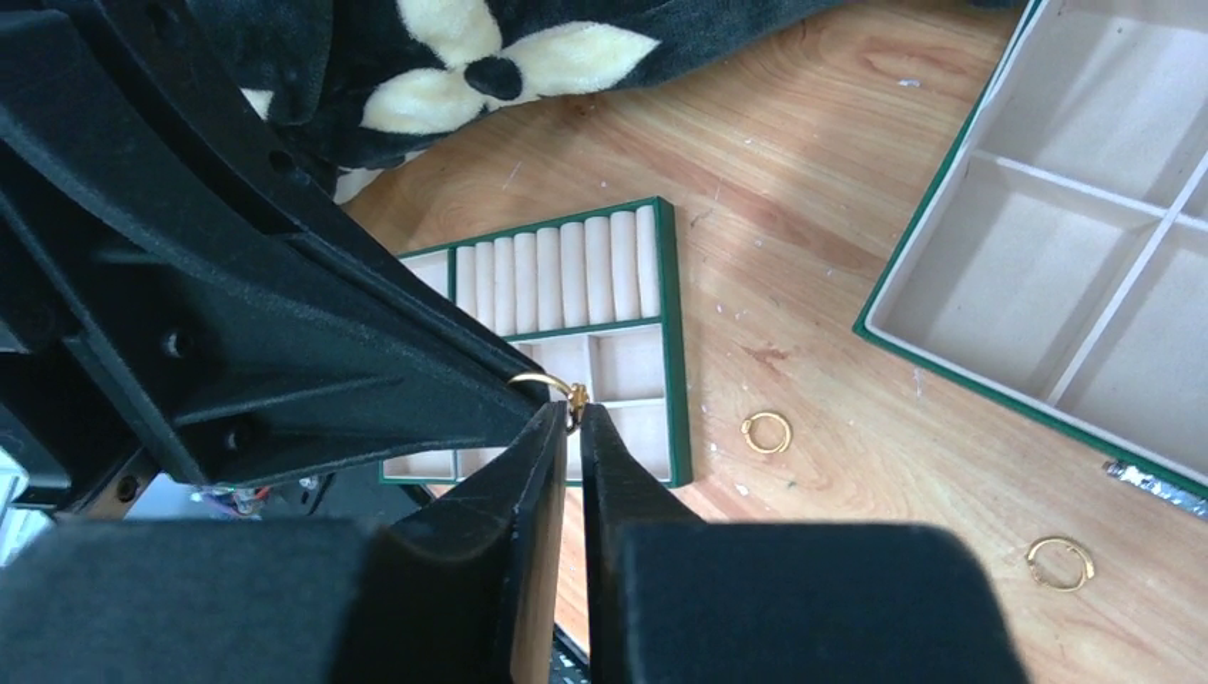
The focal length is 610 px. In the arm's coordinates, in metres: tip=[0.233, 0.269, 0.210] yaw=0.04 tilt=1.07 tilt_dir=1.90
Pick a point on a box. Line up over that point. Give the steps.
Box: at (1037, 298)
Where the gripper would land: (761, 420)
Offset right in the image ≈ 0.122 m
Offset up in the image ≈ 0.052 m
Image right, in the arm's axes = (cos(yaw), sin(yaw)) = (cos(0.04), sin(0.04)) = (0.999, 0.040)
Image up, in the arm's axes = (-sin(yaw), cos(yaw)) = (-0.040, 0.999)
Move = offset right · image right + offset up · image up = 0.122 · (0.999, 0.040) + 0.052 · (-0.040, 0.999) = (0.120, 0.057) m
Goal = tip + move = (0.233, 0.269) + (0.120, 0.057) = (0.353, 0.326) m
Distance to move = √(0.120² + 0.057²) = 0.133 m
Lined up before the move (within 0.02 m)? 0.133 ≥ 0.02, so no
